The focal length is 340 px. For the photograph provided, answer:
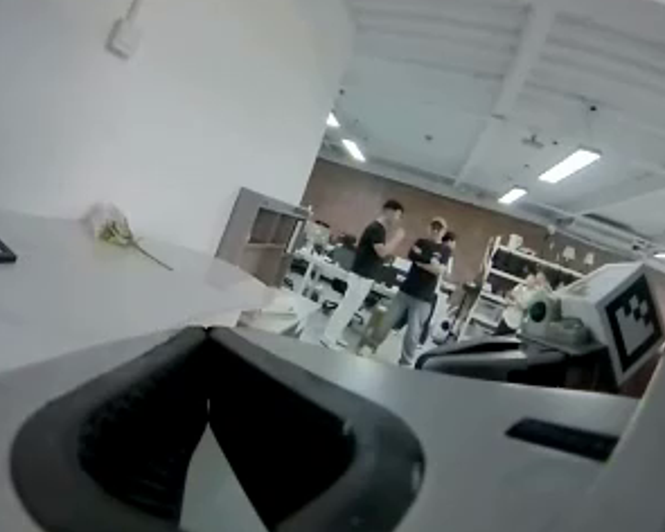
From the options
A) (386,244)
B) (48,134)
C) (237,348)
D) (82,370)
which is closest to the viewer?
(237,348)

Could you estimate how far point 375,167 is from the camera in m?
5.76

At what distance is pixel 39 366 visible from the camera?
0.34 metres

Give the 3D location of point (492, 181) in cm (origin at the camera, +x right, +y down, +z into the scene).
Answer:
(272.7, -126.5, 578.8)

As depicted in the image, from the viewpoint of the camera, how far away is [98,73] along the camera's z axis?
26.64 inches

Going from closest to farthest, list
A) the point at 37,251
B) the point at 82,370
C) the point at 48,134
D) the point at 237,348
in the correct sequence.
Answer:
the point at 237,348 < the point at 82,370 < the point at 37,251 < the point at 48,134

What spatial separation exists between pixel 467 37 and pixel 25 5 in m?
2.88

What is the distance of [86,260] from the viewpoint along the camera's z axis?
66.9 cm

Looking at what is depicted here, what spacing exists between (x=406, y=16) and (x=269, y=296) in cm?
240.0

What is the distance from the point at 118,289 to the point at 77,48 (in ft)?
2.14

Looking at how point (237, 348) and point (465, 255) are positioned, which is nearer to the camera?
point (237, 348)

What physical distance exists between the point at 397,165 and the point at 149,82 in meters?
5.17

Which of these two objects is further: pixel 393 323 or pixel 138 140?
pixel 393 323

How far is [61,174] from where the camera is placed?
0.73 metres

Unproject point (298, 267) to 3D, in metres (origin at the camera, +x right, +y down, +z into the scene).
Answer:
(-0.483, 0.023, 5.153)

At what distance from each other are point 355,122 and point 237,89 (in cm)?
410.9

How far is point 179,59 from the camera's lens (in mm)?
943

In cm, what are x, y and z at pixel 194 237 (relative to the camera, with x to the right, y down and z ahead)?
(-63.8, -11.4, 153.5)

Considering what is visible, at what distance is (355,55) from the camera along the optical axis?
10.118 feet

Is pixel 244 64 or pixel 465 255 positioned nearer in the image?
pixel 244 64

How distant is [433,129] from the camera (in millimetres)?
4619

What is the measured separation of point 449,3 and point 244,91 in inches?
67.02

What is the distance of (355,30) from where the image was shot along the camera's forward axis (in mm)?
2546
